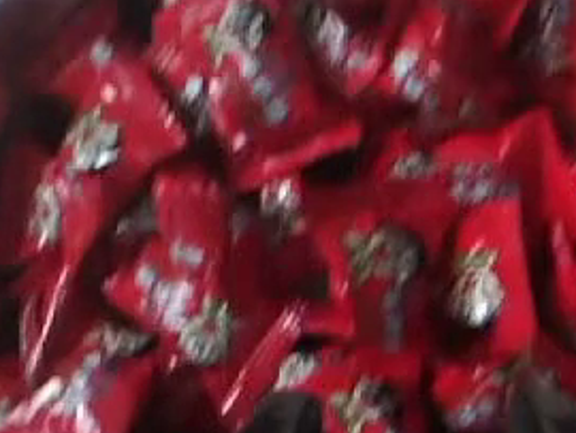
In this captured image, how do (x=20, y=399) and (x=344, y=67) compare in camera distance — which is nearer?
(x=344, y=67)

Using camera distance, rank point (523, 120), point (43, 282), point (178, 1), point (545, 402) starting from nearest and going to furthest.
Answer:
point (545, 402) → point (523, 120) → point (178, 1) → point (43, 282)

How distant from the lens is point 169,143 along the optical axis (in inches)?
8.47

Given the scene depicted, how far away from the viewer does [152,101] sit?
0.722 feet

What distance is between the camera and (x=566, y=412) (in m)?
0.106

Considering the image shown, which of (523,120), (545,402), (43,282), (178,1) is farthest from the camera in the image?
(43,282)

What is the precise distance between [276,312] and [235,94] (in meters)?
0.046

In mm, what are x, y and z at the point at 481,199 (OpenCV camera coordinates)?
(38, -3, 204)

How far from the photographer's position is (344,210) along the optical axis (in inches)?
8.19

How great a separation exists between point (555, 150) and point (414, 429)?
63 millimetres

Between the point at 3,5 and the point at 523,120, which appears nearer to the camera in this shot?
the point at 523,120

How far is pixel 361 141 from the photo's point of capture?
0.215m

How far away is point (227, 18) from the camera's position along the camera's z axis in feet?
0.696

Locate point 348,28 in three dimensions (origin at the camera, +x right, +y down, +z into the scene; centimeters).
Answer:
(1.2, -3.9, 21.5)

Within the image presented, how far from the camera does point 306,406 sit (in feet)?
0.364

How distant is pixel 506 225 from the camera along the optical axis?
0.199 m

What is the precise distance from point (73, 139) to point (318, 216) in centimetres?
5.4

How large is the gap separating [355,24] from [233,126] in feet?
0.107

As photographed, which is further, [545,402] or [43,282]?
[43,282]

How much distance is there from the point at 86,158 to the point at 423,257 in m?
0.072

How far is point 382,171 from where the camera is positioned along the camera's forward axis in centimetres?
21.2

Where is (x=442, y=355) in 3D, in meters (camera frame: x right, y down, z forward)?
(0.031, 0.028, 0.212)

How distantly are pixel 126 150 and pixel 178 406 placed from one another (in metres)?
0.056
